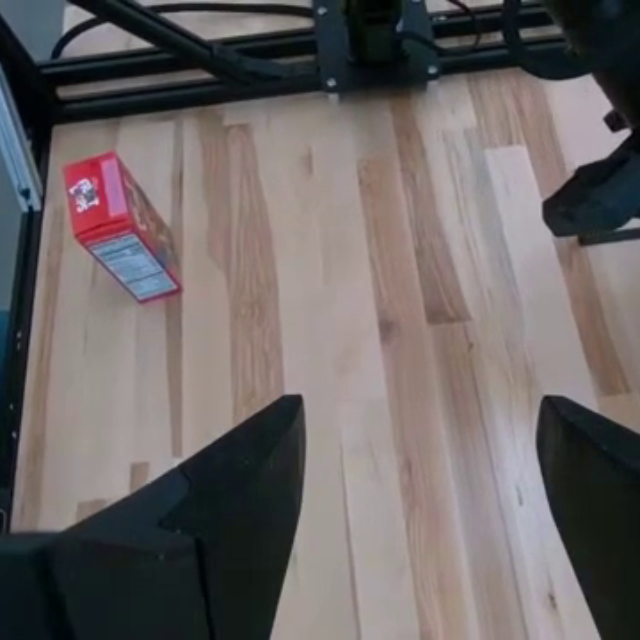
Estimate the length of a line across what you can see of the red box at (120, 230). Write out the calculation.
Actual span ≈ 13.3 cm
Edges: (74, 164), (165, 294)
Apparent span = √((165 - 74)² + (294 - 164)²) = 159 px
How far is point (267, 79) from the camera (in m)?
0.611
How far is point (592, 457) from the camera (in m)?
0.083
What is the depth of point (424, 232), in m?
0.558
